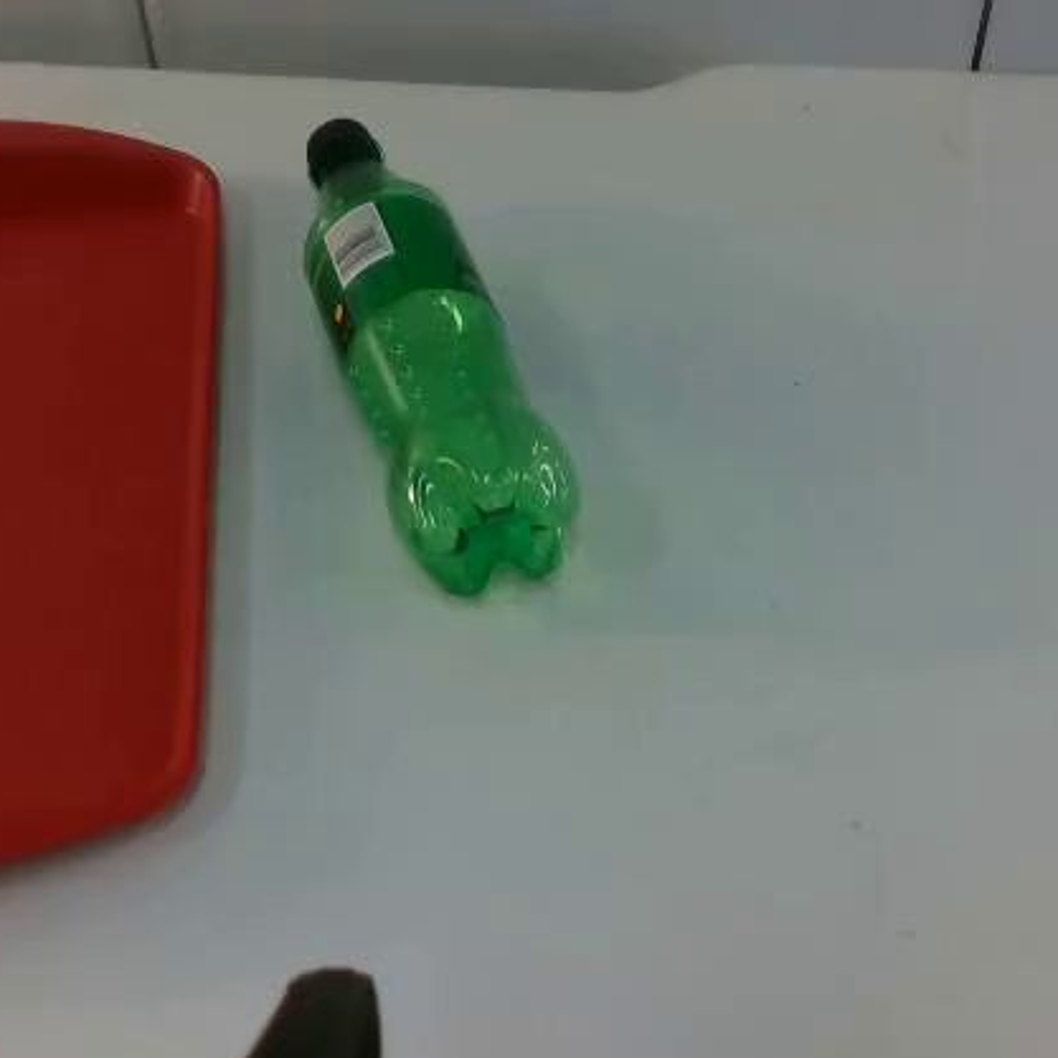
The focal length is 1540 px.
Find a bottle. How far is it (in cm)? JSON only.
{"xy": [480, 488], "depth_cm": 48.5}
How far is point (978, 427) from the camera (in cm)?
55.9
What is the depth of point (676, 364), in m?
0.59
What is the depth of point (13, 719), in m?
0.49
